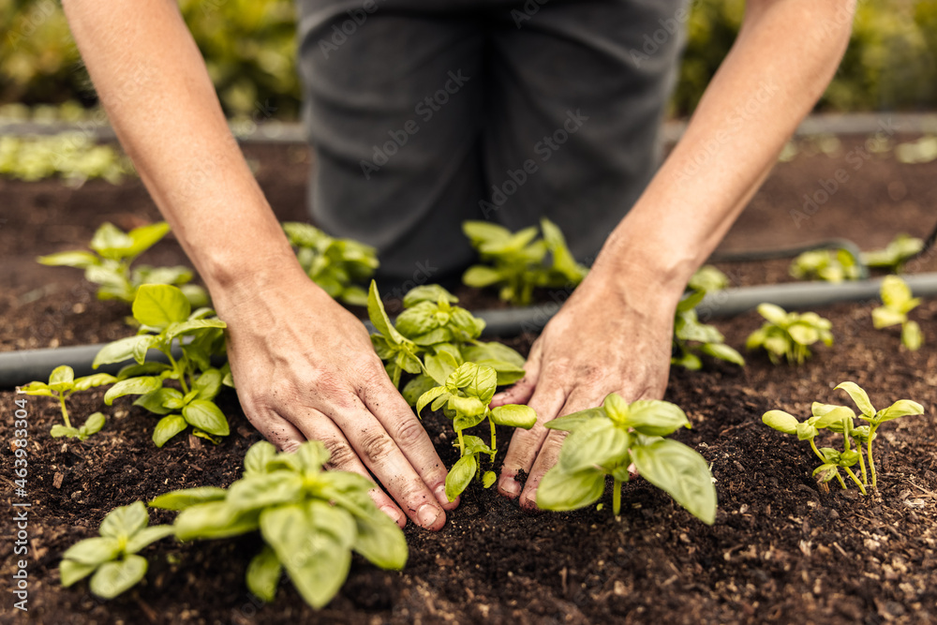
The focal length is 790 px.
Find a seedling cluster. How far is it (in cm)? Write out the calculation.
Pixel: (621, 451)
Edge pixels: (559, 454), (706, 462)
Span in pixels = sqrt((706 - 559)**2 + (462 - 454)**2) = 147 px
Actual span ~ 8.4 cm
Distance = focal length * actual span / span in pixels = 790 * 8.4 / 147 = 45.1 cm
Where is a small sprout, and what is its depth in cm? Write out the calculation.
Pixel: (292, 521)
Edge pixels: (157, 497), (405, 543)
Span in pixels = sqrt((405 - 157)**2 + (543 - 497)**2) = 252 px
Actual span ~ 13.4 cm
Distance = focal length * actual span / span in pixels = 790 * 13.4 / 252 = 42.0 cm
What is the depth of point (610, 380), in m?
0.56
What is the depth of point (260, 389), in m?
0.56
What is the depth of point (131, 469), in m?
0.56
